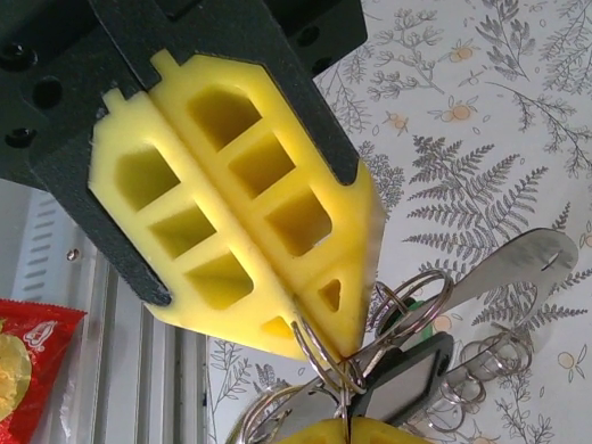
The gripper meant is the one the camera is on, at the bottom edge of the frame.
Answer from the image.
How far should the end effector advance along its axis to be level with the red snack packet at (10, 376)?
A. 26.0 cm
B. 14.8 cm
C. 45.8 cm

B.

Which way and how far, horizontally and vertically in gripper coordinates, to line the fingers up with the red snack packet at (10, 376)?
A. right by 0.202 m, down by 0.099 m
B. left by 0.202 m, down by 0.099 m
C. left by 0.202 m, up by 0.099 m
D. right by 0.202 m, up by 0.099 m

B.

